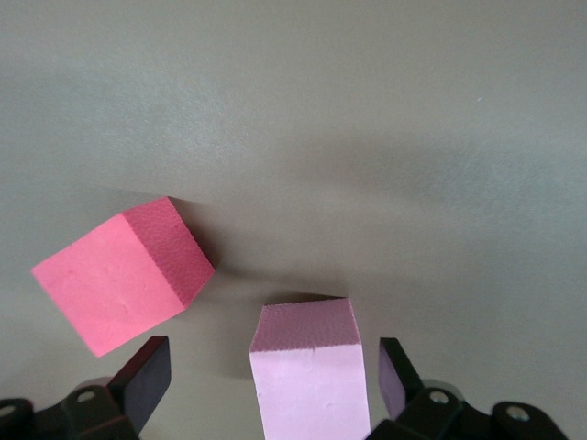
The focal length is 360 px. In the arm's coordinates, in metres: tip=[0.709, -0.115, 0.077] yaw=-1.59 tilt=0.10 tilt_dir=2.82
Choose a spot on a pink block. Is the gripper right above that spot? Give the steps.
Pink block: pixel (307, 367)
Spot straight below the gripper: (284, 292)
Gap right in the image ≈ 0.015 m
Gap up in the image ≈ -0.020 m
Image right, in the arm's axes = (cos(yaw), sin(yaw)) = (cos(-1.59), sin(-1.59)) = (-0.019, -1.000)
Image up, in the arm's axes = (-sin(yaw), cos(yaw)) = (1.000, -0.019)
Move = gap right × image right + gap up × image up = 0.015 × (-0.019, -1.000) + (-0.020) × (1.000, -0.019) = (-0.020, -0.015) m
Target = tip + move = (0.709, -0.115) + (-0.020, -0.015) = (0.689, -0.130) m
Length of the move = √((-0.020)² + (-0.015)²) = 0.025 m
Lined up (within 0.02 m)? 0.025 ≥ 0.02, so no
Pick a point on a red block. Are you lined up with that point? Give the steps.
Red block: pixel (125, 275)
Spot straight below the gripper: (284, 292)
Gap right in the image ≈ -0.079 m
Gap up in the image ≈ 0.033 m
Image right, in the arm's axes = (cos(yaw), sin(yaw)) = (cos(-1.59), sin(-1.59)) = (-0.019, -1.000)
Image up, in the arm's axes = (-sin(yaw), cos(yaw)) = (1.000, -0.019)
Move = gap right × image right + gap up × image up = -0.079 × (-0.019, -1.000) + 0.033 × (1.000, -0.019) = (0.035, 0.078) m
Target = tip + move = (0.709, -0.115) + (0.035, 0.078) = (0.744, -0.037) m
Length of the move = √(0.035² + 0.078²) = 0.085 m
Lined up (within 0.02 m)? 0.085 ≥ 0.02, so no
